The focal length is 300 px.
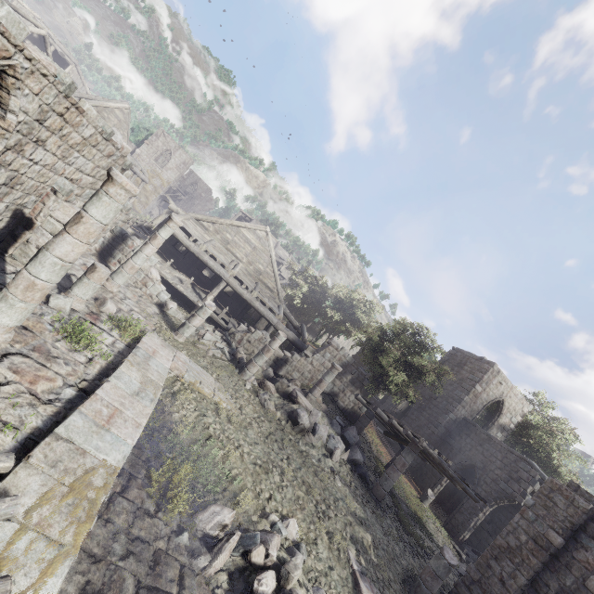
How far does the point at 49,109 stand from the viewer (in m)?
6.46

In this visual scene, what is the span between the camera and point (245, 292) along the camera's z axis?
18.4 metres

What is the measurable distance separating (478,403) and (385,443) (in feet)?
25.7

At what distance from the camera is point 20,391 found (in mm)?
5199

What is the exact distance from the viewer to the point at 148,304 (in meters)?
14.3

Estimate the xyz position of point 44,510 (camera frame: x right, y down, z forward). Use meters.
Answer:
(-3.20, 2.70, 3.76)

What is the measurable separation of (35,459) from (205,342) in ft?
33.7

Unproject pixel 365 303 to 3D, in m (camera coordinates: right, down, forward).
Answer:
(7.08, 0.63, 30.83)

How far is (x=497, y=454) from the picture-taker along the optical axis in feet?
63.0

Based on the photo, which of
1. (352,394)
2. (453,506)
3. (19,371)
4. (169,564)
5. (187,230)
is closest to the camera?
(169,564)

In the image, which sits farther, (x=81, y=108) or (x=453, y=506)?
(x=453, y=506)

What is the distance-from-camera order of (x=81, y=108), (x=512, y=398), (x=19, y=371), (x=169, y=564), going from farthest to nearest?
(x=512, y=398) → (x=81, y=108) → (x=19, y=371) → (x=169, y=564)

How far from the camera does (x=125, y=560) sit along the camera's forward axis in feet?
15.2

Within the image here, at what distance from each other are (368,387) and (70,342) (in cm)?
1605

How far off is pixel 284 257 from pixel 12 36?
3671cm

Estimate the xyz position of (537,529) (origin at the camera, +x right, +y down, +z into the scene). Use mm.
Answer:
(8350, 8061, 10297)

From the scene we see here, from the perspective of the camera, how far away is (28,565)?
3.24 metres

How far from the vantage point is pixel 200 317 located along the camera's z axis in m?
13.2

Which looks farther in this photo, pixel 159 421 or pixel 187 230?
pixel 187 230

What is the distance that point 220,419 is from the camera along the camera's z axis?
32.7 feet

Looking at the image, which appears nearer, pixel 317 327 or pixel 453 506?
pixel 453 506

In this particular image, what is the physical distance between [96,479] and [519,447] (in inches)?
1165

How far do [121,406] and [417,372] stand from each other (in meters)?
18.0
